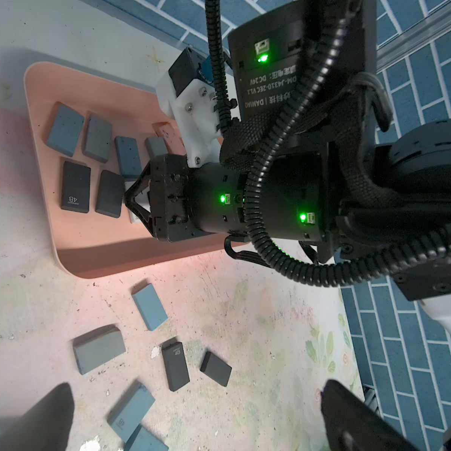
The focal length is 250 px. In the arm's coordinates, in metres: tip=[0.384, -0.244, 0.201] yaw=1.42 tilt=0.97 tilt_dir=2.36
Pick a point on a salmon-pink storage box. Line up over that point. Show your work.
Salmon-pink storage box: pixel (94, 249)
Going straight down, the gripper lands at: (65, 344)
Error right in the image: about 0.016 m
Error up in the image: about 0.085 m
Image right, in the arm's axes = (cos(yaw), sin(yaw)) = (cos(1.42), sin(1.42)) = (0.150, 0.989)
Image up, in the arm's axes = (-sin(yaw), cos(yaw)) = (-0.989, 0.150)
Move = error right * image right + error up * image up = 0.016 * (0.150, 0.989) + 0.085 * (-0.989, 0.150) = (-0.082, 0.029) m
Target = tip + move = (0.384, -0.244) + (-0.082, 0.029) = (0.302, -0.215) m
Distance to move = sqrt((-0.082)^2 + 0.029^2) = 0.087 m
Lined up already (within 0.02 m)? 0.087 >= 0.02, so no
